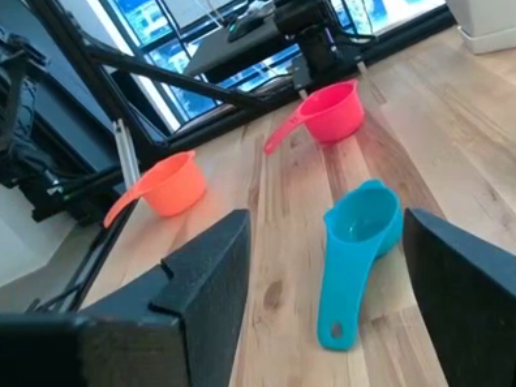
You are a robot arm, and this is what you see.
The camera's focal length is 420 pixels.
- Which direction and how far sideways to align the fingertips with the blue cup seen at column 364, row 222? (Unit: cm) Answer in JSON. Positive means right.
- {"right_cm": 4.8}
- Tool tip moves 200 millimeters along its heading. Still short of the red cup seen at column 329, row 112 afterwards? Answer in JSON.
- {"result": true}
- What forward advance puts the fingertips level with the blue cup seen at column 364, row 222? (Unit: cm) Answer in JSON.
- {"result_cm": 21.3}
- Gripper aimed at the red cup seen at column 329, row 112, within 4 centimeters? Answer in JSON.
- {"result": false}
